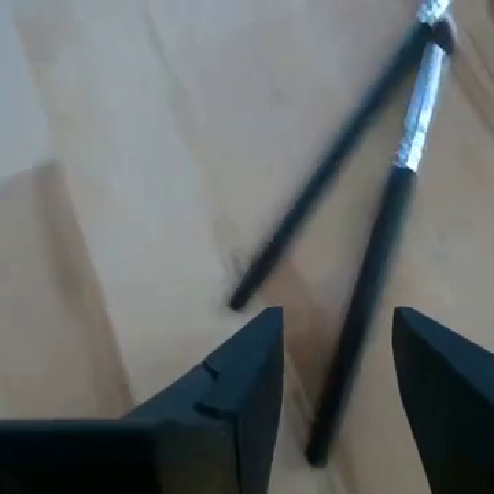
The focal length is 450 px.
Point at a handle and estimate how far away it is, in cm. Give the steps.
Position in the image: (400, 183)
Edges: (314, 465), (405, 167)
Span in pixels = √((405 - 314)² + (465 - 167)²) = 312 px
True span ≈ 8.5 cm
Distance from the camera = focal length × true span / span in pixels = 450 × 8.5 / 312 = 12.3 cm
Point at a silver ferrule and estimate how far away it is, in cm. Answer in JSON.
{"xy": [434, 66], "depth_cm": 13.9}
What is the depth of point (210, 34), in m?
0.15
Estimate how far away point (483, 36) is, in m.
0.14
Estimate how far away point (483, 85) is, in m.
0.14
